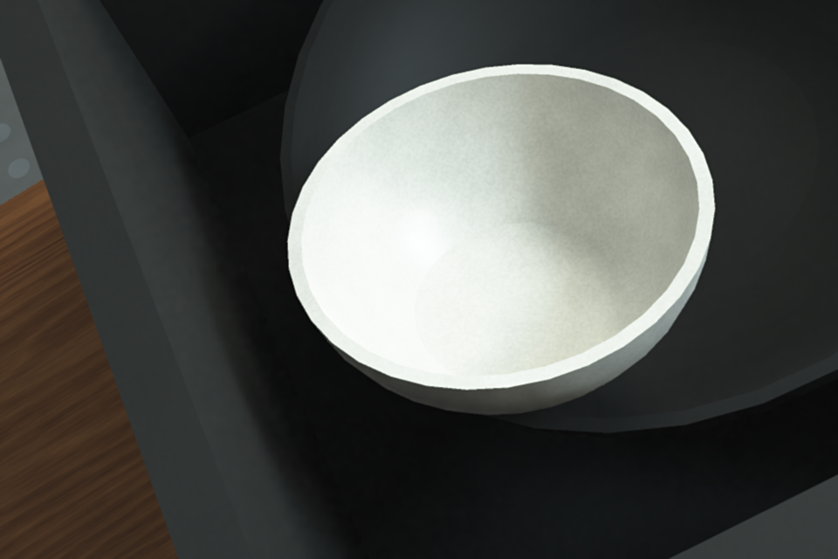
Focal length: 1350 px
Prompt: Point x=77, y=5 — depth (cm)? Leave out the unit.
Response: 33.4

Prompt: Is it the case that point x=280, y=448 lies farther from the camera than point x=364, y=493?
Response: no

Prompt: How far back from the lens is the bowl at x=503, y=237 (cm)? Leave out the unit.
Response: 31.7

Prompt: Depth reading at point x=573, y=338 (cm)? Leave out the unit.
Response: 29.5

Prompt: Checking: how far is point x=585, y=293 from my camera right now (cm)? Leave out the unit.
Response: 30.2

